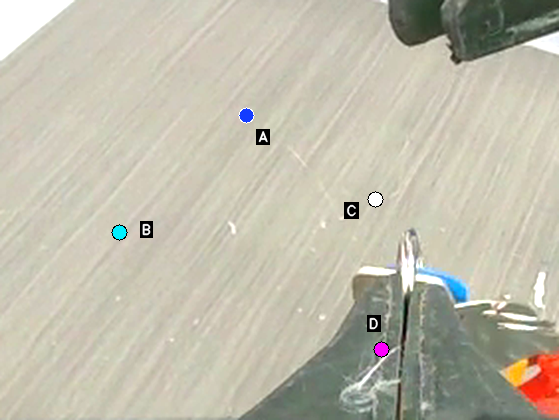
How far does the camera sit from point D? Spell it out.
One hundred five millimetres.

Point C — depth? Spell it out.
Six hundred forty-one millimetres.

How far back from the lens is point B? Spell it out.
Six hundred forty-one millimetres.

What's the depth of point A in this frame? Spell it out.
Seven hundred sixteen millimetres.

